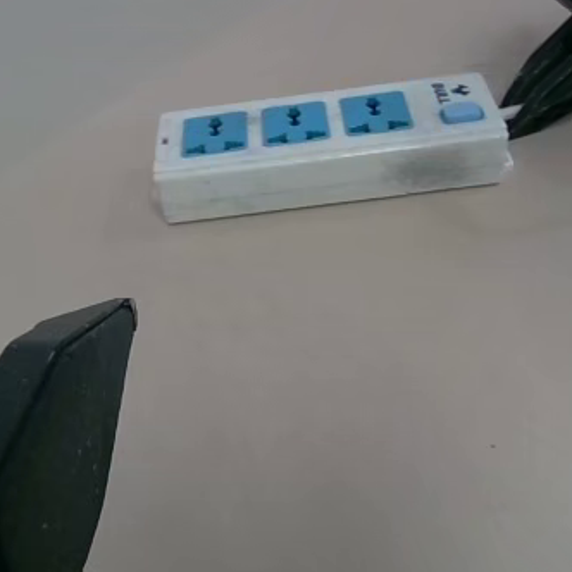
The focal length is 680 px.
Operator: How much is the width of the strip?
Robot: around 57mm
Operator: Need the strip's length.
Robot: around 167mm
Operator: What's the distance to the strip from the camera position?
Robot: around 326mm
